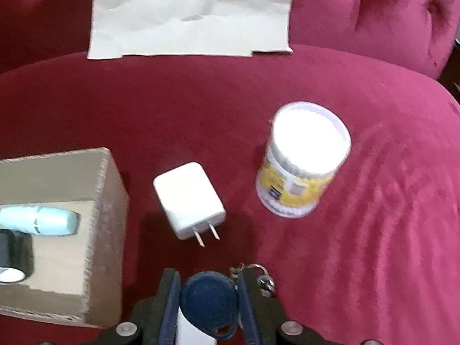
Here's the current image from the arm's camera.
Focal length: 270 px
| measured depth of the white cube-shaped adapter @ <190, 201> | 21 cm. |
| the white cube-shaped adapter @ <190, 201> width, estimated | 4 cm. |
